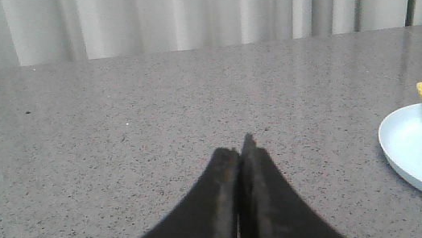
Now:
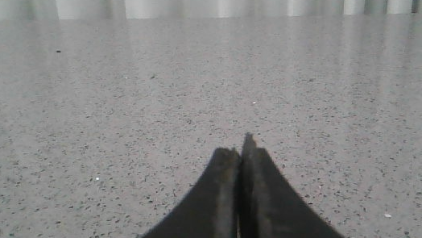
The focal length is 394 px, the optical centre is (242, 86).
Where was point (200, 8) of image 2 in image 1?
[159, 41]
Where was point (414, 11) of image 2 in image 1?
[356, 30]
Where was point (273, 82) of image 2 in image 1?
[233, 133]
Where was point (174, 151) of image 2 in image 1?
hidden
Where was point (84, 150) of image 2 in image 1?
[72, 235]
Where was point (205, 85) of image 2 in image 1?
[172, 143]
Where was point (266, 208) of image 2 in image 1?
on the gripper
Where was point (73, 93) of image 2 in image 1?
[51, 166]
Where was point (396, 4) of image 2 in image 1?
[340, 23]
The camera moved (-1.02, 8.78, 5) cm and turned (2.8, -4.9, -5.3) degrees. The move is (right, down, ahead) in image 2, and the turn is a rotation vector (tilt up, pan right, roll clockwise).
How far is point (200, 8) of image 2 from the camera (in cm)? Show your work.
In image 1: (159, 41)
Lens distortion: small
Without the rotation = (159, 41) rotated by (-2.8, 4.9, 5.3) degrees = (197, 55)
Shift in y = 55 − 8 = 47 px
Pixels from centre = 55 − 86 = -31 px
Depth = (focal length × move down − pixels from centre × move ahead) / shift = (394 × 8.78 − (-31) × 5) / 47 = (3459.32 − (-155)) / 47 = 3614.32 / 47 = 76.9 cm
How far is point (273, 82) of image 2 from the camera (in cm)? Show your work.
In image 1: (233, 133)
Lens distortion: small
Without the rotation = (233, 133) rotated by (-2.8, 4.9, 5.3) degrees = (262, 153)
Shift in y = 153 − 82 = 71 px
Pixels from centre = 153 − 86 = 67 px
Depth = (focal length × move down − pixels from centre × move ahead) / shift = (394 × 8.78 − 67 × 5) / 71 = (3459.32 − 335) / 71 = 3124.32 / 71 = 44.0 cm
